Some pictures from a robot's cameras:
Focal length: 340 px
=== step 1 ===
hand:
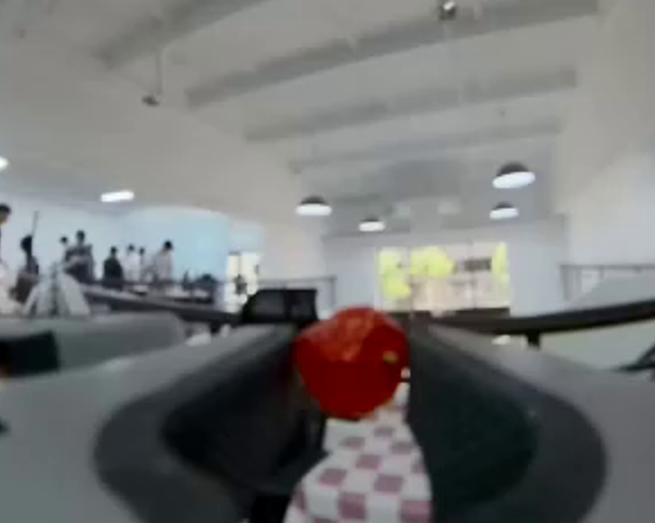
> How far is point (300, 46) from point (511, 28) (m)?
2.62
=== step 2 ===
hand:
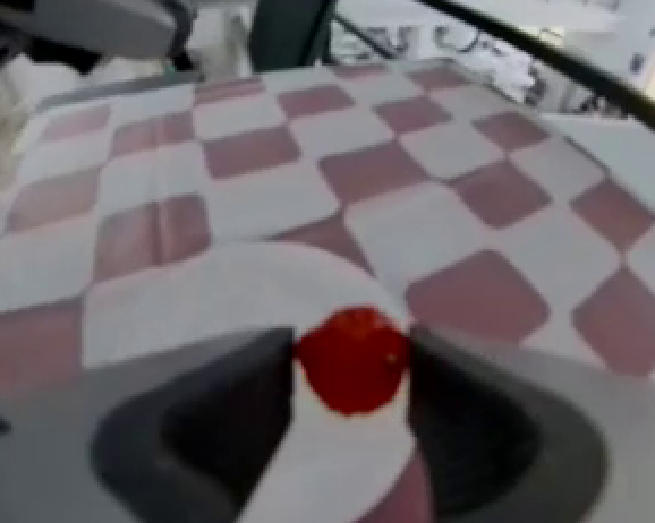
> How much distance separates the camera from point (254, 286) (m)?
0.22
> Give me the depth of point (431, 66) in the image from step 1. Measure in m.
4.03
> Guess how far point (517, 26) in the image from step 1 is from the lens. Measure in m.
2.87
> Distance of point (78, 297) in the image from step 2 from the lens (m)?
0.20
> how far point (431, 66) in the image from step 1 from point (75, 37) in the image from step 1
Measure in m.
4.76
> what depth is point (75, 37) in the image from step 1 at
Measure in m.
3.06
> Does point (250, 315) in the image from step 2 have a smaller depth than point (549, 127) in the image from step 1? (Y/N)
Y.
